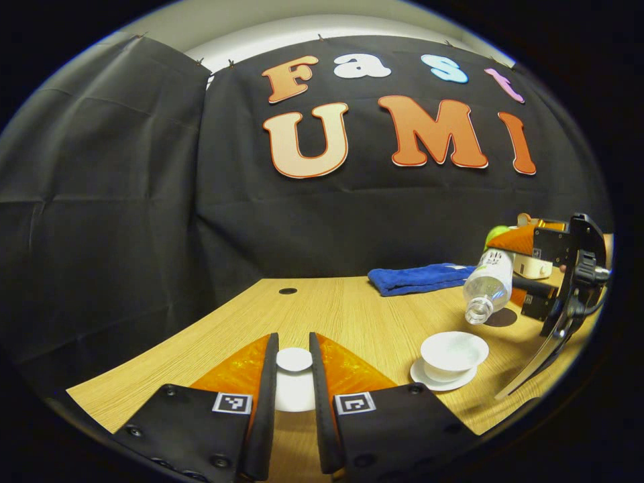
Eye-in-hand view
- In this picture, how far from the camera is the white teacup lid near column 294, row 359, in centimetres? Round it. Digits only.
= 11
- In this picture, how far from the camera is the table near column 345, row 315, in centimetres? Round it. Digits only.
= 46
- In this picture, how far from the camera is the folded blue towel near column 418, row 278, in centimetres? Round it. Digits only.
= 57
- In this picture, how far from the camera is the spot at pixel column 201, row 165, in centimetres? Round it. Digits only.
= 72
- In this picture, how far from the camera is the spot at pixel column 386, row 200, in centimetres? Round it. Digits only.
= 67
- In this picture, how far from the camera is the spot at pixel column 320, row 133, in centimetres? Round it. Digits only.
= 67
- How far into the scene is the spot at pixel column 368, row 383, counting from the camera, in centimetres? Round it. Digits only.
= 8
